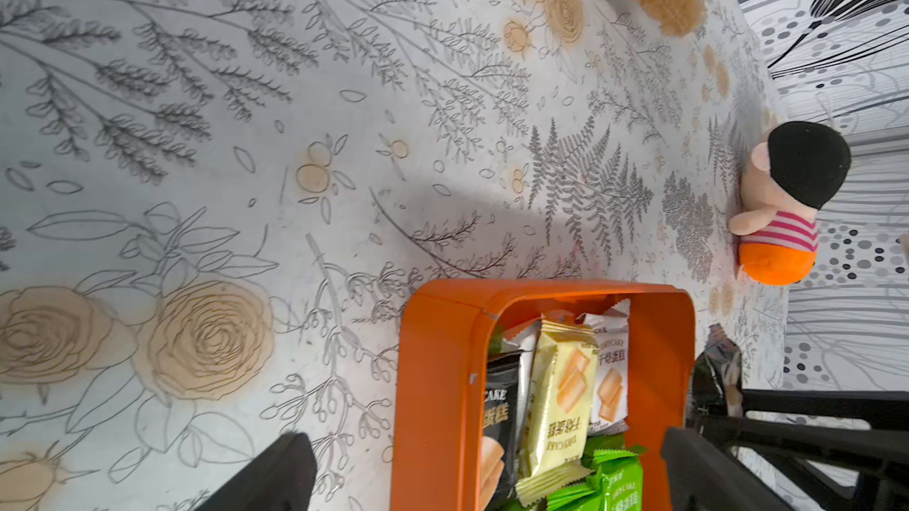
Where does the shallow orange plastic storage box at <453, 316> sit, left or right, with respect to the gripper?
left
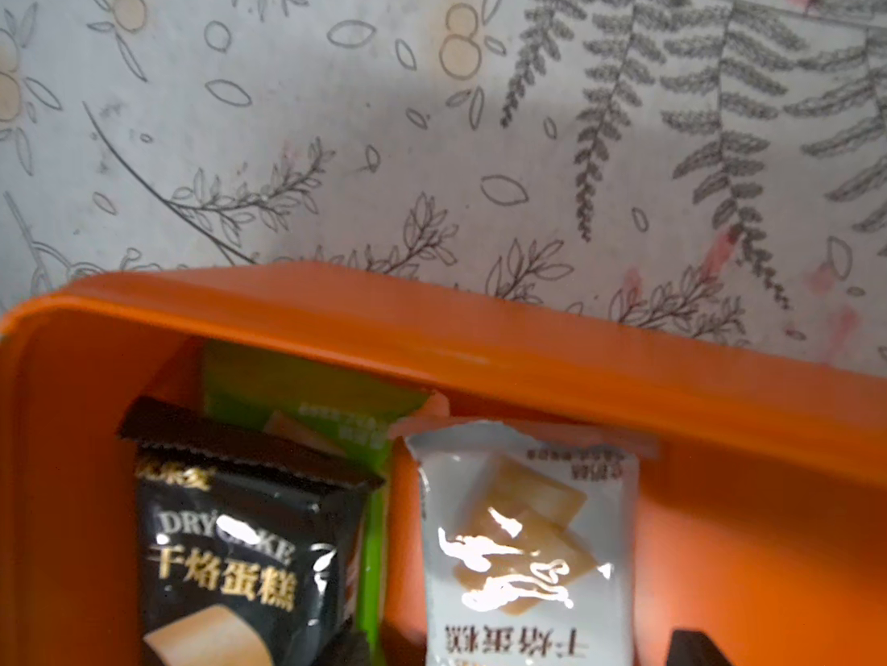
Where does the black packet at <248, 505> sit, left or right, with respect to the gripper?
left
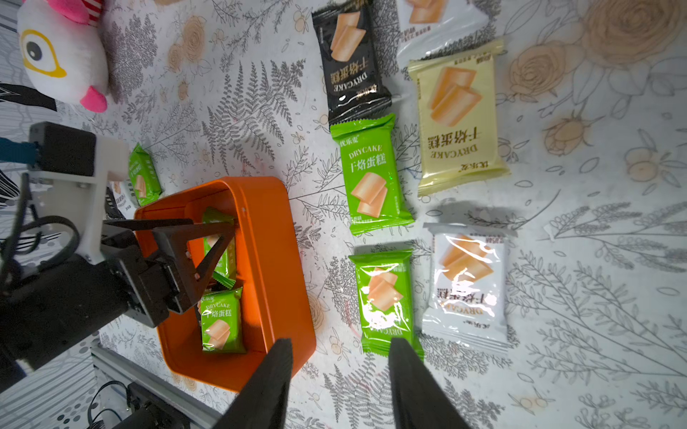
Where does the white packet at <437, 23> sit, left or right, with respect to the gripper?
right
